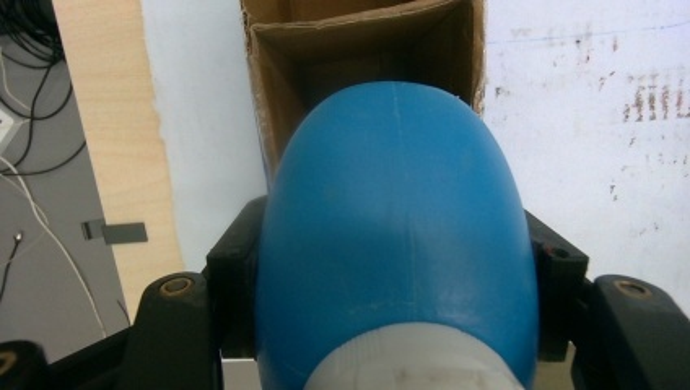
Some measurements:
In this image, the depth of the blue bottle located at column 394, row 220 is roughly 2.7 inches.
Of the spot at pixel column 140, row 262 and the spot at pixel column 340, row 267, the camera is closer to the spot at pixel column 340, row 267.
The distance between the camera and the spot at pixel column 126, row 316 comes out to 44.7 inches.
Measured from the camera, the spot at pixel column 366, row 150 is 3.0 inches away.
In this image, the depth of the spot at pixel column 397, row 272 is roughly 2.5 inches.
Looking through the camera, the spot at pixel column 498, row 64 is about 12.1 inches away.
